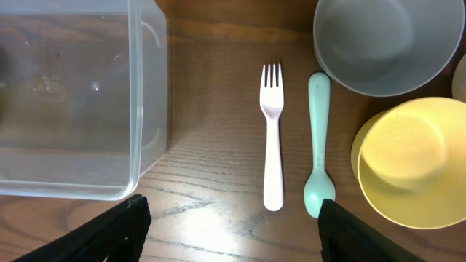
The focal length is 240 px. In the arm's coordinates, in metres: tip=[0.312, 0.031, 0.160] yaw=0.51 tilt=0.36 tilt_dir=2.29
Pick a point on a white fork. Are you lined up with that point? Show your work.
White fork: at (272, 102)
Where the gripper would land: (243, 149)
Error right in the image ~ 0.032 m
Error up in the image ~ 0.052 m
Image right, in the arm's axes = (cos(yaw), sin(yaw)) = (cos(0.51), sin(0.51)) = (0.873, 0.488)
Image up, in the arm's axes = (-sin(yaw), cos(yaw)) = (-0.488, 0.873)
Move = error right * image right + error up * image up = 0.032 * (0.873, 0.488) + 0.052 * (-0.488, 0.873) = (0.003, 0.061) m
Goal = tip + move = (0.312, 0.031) + (0.003, 0.061) = (0.315, 0.092) m
Length of the move = sqrt(0.003**2 + 0.061**2) = 0.061 m
Lined up (within 0.02 m)? 0.061 >= 0.02, so no
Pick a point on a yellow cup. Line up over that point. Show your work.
Yellow cup: at (408, 150)
Where the gripper would land: (243, 149)
Error right in the image ~ 0.176 m
Error up in the image ~ 0.002 m
Image right, in the arm's axes = (cos(yaw), sin(yaw)) = (cos(0.51), sin(0.51)) = (0.873, 0.488)
Image up, in the arm's axes = (-sin(yaw), cos(yaw)) = (-0.488, 0.873)
Move = error right * image right + error up * image up = 0.176 * (0.873, 0.488) + 0.002 * (-0.488, 0.873) = (0.153, 0.088) m
Goal = tip + move = (0.312, 0.031) + (0.153, 0.088) = (0.465, 0.119) m
Length of the move = sqrt(0.153**2 + 0.088**2) = 0.177 m
Already lined up (within 0.02 m)? 0.177 >= 0.02, so no
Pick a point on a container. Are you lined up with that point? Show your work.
Container: at (84, 75)
Where the gripper would land: (243, 149)
Error right in the image ~ -0.185 m
Error up in the image ~ 0.084 m
Image right, in the arm's axes = (cos(yaw), sin(yaw)) = (cos(0.51), sin(0.51)) = (0.873, 0.488)
Image up, in the arm's axes = (-sin(yaw), cos(yaw)) = (-0.488, 0.873)
Move = error right * image right + error up * image up = -0.185 * (0.873, 0.488) + 0.084 * (-0.488, 0.873) = (-0.202, -0.017) m
Goal = tip + move = (0.312, 0.031) + (-0.202, -0.017) = (0.110, 0.014) m
Length of the move = sqrt((-0.202)**2 + (-0.017)**2) = 0.203 m
Lined up (within 0.02 m)? 0.203 >= 0.02, so no
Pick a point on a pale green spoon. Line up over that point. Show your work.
Pale green spoon: at (319, 188)
Where the gripper would land: (243, 149)
Error right in the image ~ 0.084 m
Error up in the image ~ -0.042 m
Image right, in the arm's axes = (cos(yaw), sin(yaw)) = (cos(0.51), sin(0.51)) = (0.873, 0.488)
Image up, in the arm's axes = (-sin(yaw), cos(yaw)) = (-0.488, 0.873)
Move = error right * image right + error up * image up = 0.084 * (0.873, 0.488) + (-0.042) * (-0.488, 0.873) = (0.094, 0.004) m
Goal = tip + move = (0.312, 0.031) + (0.094, 0.004) = (0.406, 0.035) m
Length of the move = sqrt(0.094**2 + 0.004**2) = 0.094 m
Already lined up (within 0.02 m)? 0.094 >= 0.02, so no
